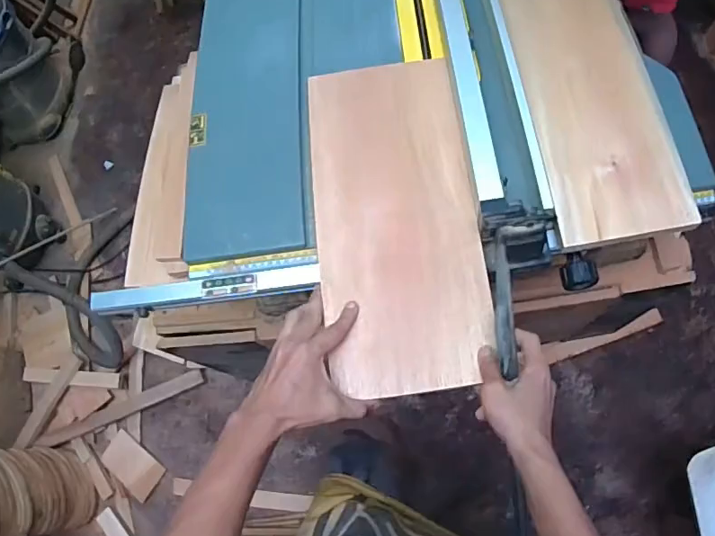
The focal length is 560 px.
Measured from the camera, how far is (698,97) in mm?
1578

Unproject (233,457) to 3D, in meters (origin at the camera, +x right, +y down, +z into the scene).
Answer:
(-0.118, 0.174, 0.484)

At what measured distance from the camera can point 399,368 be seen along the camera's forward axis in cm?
56.1

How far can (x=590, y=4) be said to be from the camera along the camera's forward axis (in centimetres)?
64.4

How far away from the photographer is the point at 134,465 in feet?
4.687

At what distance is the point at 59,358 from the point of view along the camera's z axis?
146.9 cm

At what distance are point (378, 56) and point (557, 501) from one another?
0.578m

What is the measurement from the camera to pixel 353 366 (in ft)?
1.863

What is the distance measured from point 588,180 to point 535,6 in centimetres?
25.9

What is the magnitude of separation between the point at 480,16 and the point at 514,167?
239 millimetres

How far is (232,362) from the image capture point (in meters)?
1.118

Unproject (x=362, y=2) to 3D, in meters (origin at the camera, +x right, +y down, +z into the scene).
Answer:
(-0.003, -0.379, 0.735)

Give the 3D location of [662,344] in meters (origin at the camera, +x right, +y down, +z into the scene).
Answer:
(0.821, 0.227, 1.345)

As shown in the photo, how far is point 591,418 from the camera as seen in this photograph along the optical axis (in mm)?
1335

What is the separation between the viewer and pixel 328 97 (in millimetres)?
652

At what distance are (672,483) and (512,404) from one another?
1.080 meters

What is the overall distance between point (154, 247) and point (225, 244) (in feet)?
0.887
